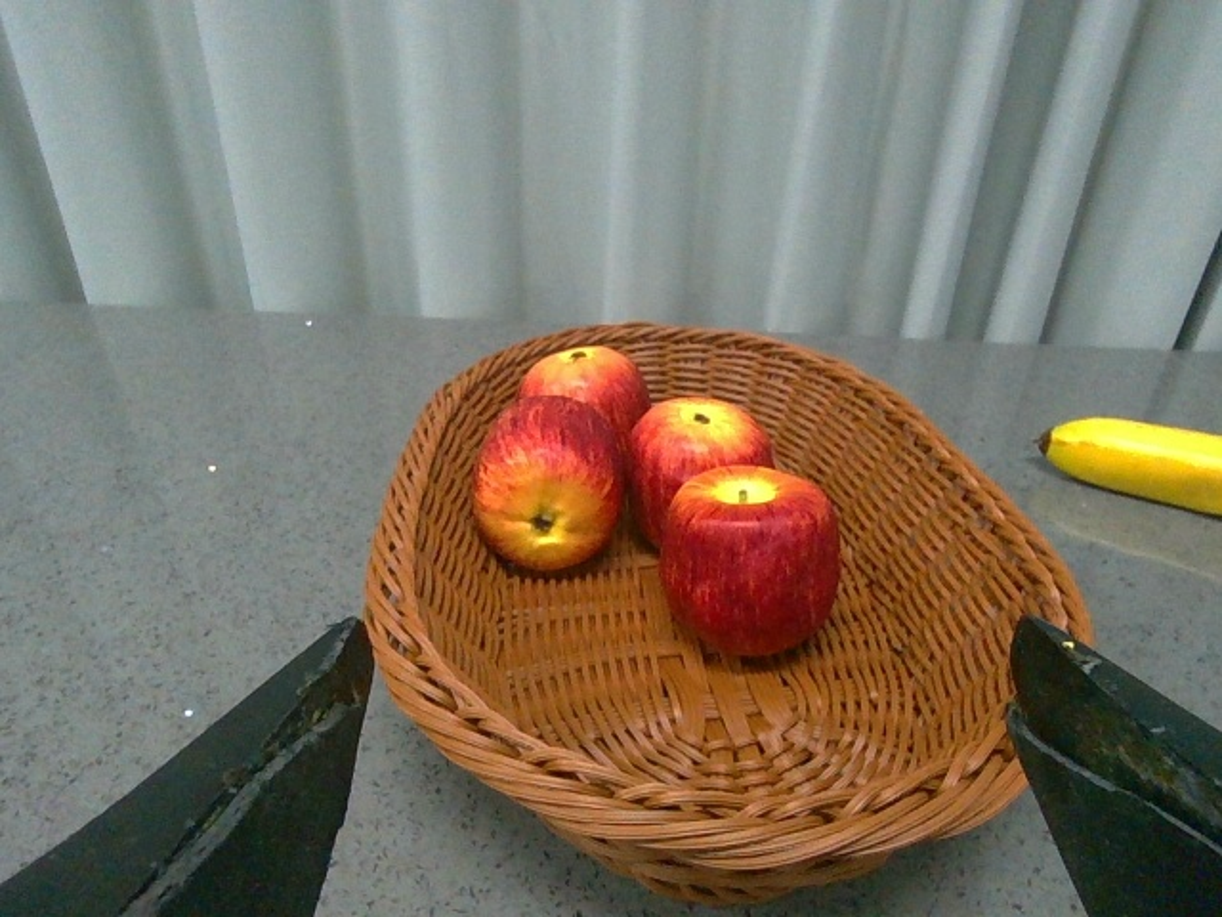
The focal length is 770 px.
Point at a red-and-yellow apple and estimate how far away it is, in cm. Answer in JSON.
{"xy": [749, 568], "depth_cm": 26.0}
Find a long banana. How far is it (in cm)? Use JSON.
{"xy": [1159, 463], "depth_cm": 42.1}
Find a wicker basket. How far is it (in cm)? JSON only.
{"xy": [760, 810], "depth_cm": 17.2}
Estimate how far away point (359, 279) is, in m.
0.68
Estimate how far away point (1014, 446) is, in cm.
48.7
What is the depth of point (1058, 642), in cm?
9.0
